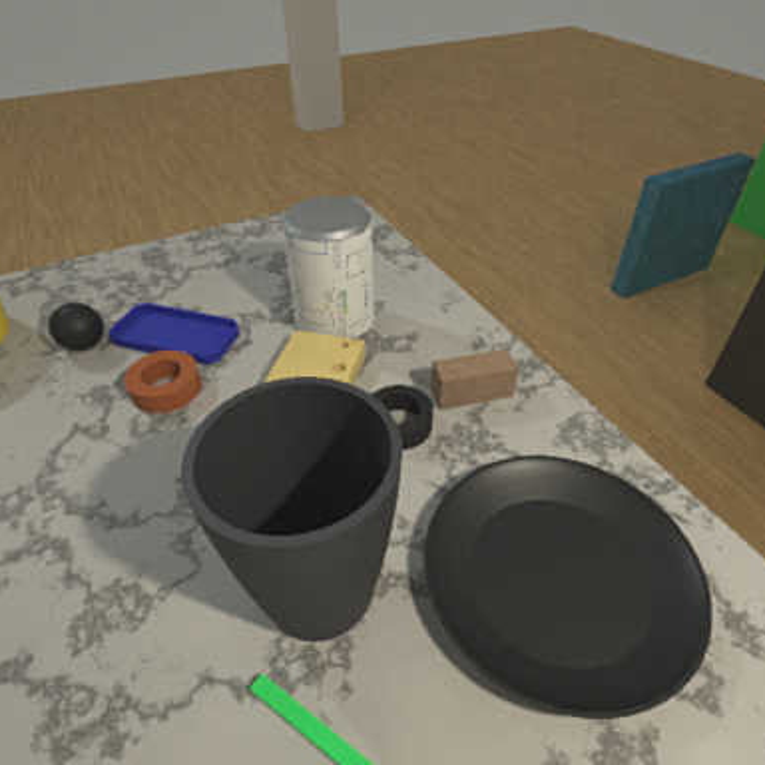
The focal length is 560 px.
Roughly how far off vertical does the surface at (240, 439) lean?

about 5 deg

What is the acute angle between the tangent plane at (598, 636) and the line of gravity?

about 90 deg

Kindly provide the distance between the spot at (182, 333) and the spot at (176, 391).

about 9.8 cm

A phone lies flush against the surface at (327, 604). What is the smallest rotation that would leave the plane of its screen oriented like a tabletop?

about 82 deg

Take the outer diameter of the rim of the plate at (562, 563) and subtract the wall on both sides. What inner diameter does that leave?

about 16.0 cm

